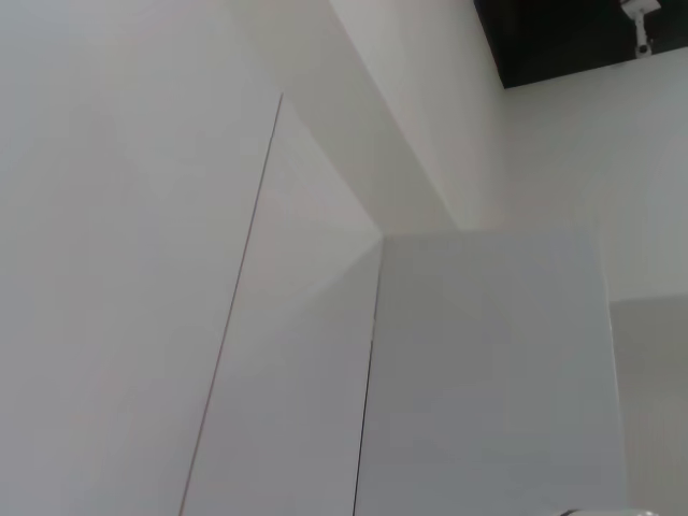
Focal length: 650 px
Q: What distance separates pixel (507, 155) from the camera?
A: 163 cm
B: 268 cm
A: B
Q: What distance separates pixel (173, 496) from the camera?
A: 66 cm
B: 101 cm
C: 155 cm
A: A
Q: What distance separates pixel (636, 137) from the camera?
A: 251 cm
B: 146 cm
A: A
